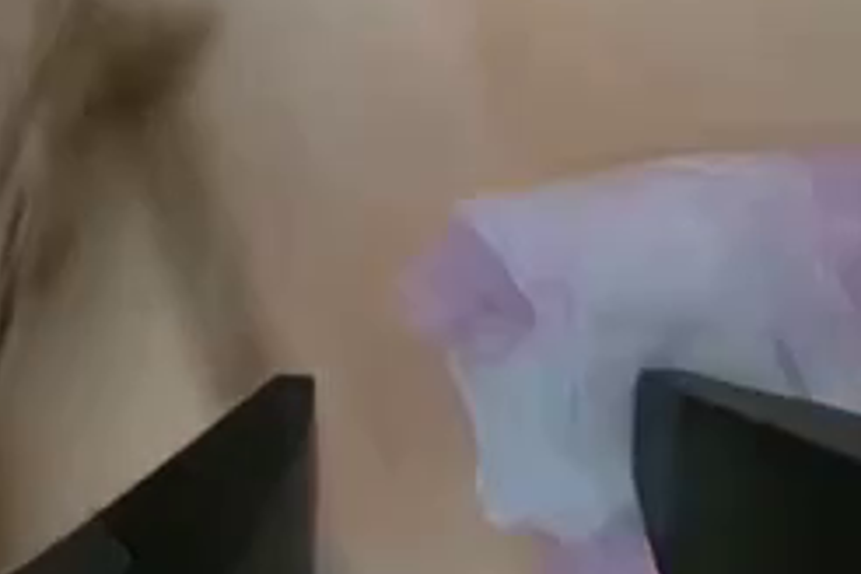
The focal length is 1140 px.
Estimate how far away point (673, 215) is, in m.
0.124
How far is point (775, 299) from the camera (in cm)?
12.4
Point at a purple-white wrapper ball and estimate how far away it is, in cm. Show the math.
Pixel: (715, 341)
Edges: (491, 512), (850, 154)
Apparent size = √((850 - 491)² + (512 - 154)²) = 507 px
True size ≈ 5.8 cm
Depth = focal length × true size / apparent size = 1140 × 5.8 / 507 = 13.0 cm
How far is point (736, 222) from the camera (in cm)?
12.4
